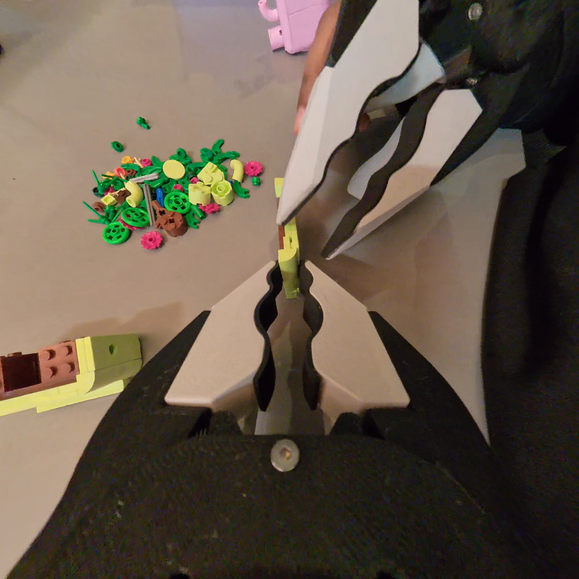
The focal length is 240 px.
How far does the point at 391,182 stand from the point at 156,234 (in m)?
0.159

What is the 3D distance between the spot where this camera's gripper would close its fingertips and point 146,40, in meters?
0.314

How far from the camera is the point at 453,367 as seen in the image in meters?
0.152

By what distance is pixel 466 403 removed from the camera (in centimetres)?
14.6

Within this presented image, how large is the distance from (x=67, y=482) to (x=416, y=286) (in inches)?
9.40

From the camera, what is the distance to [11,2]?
0.283m

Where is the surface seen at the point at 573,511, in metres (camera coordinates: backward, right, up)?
(-0.103, 0.121, -0.094)

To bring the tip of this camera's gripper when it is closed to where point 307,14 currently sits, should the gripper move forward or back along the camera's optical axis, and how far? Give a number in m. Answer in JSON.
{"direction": "forward", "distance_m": 0.071}

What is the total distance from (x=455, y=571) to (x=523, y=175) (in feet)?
0.805

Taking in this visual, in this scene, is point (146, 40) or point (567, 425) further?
point (146, 40)

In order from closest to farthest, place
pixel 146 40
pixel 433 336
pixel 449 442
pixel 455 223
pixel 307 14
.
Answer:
pixel 449 442
pixel 433 336
pixel 455 223
pixel 307 14
pixel 146 40

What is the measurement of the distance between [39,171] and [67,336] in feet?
0.494

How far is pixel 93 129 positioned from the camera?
21.8cm

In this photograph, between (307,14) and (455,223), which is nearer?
(455,223)

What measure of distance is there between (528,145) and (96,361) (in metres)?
0.364

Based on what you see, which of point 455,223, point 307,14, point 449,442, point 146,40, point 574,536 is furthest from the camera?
point 146,40

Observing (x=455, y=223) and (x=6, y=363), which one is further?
(x=455, y=223)

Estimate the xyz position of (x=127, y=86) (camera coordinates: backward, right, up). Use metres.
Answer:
(-0.237, -0.158, 0.198)

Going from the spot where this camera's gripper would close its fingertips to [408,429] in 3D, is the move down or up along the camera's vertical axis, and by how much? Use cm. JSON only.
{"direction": "down", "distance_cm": 4.8}

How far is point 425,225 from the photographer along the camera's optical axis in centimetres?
18.7

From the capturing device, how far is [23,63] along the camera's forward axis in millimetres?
247

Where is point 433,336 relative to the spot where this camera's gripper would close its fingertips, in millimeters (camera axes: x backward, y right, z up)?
(-6, 94, -45)

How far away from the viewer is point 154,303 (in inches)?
6.52

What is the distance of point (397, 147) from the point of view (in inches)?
5.06

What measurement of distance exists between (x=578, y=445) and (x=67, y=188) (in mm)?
353

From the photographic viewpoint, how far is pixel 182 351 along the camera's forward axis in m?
0.078

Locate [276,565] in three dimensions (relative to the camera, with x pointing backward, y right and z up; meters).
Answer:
(-0.038, -0.002, -0.043)
